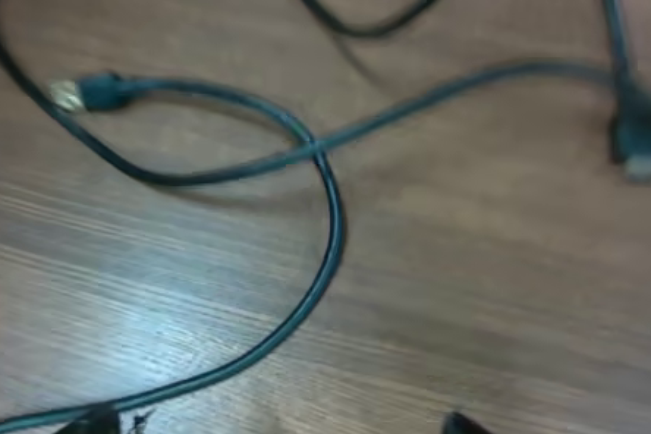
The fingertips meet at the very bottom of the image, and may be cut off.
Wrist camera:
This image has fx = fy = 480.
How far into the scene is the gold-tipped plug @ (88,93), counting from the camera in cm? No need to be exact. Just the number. 23
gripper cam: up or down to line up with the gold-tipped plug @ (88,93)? up
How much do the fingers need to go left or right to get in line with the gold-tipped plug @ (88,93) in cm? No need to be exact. 9 left
